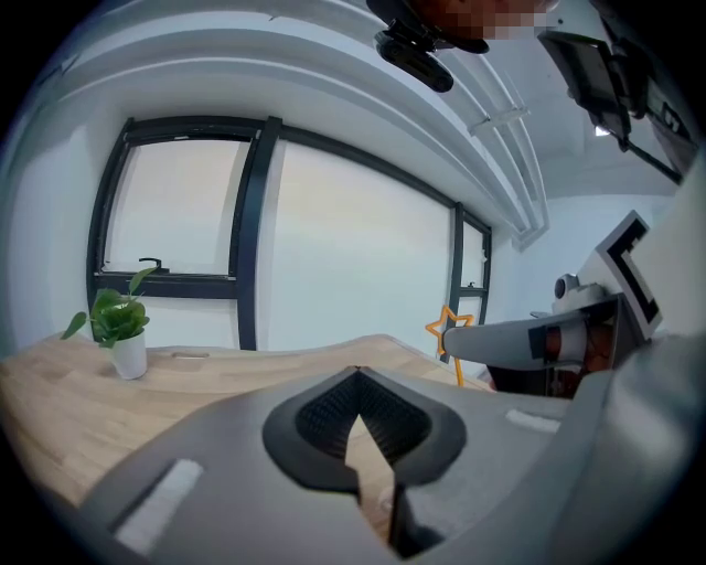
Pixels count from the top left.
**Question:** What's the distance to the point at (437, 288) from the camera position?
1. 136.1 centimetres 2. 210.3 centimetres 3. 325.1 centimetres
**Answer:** 1

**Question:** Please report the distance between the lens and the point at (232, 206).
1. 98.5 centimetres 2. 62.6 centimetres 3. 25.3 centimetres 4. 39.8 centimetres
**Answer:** 2

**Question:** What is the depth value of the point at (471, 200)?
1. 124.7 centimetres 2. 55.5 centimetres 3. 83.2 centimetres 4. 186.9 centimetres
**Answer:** 1

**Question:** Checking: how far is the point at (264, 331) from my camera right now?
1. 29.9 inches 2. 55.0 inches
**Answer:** 1

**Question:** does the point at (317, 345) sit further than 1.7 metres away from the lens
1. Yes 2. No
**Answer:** 2

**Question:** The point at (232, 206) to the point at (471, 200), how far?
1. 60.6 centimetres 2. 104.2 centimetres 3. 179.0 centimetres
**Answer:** 3

